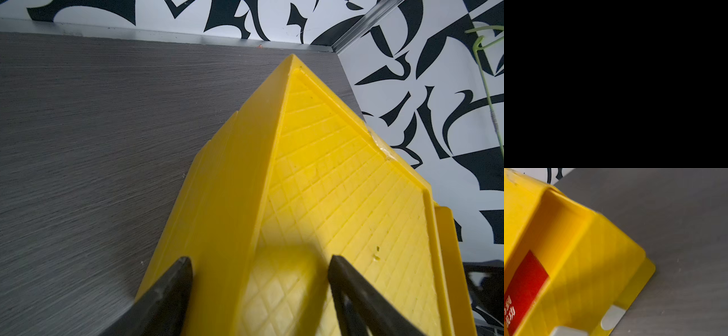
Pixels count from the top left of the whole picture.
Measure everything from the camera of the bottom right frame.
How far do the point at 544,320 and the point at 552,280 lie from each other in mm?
30

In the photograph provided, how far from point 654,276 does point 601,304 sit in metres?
0.181

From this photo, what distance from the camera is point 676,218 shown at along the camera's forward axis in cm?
34.4

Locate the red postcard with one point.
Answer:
(524, 287)

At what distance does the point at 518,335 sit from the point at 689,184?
0.320 meters

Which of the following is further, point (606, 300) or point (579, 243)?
point (606, 300)

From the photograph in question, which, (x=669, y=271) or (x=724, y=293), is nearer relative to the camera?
(x=724, y=293)

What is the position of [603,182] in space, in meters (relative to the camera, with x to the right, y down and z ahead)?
(-0.031, -0.148, 0.466)

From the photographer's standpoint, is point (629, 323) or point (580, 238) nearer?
point (580, 238)

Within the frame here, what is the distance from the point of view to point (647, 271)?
12.75 inches

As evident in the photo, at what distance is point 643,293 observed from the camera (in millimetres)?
329

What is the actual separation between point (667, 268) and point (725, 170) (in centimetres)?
14.2

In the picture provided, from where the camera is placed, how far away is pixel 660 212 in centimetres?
36.2

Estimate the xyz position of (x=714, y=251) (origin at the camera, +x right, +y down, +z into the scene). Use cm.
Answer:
(11.2, -0.1, 30.2)

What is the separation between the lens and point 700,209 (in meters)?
0.330

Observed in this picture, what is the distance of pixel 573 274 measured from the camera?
0.129 meters

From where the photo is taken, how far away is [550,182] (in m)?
0.638

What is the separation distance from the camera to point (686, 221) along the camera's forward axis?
1.096 ft
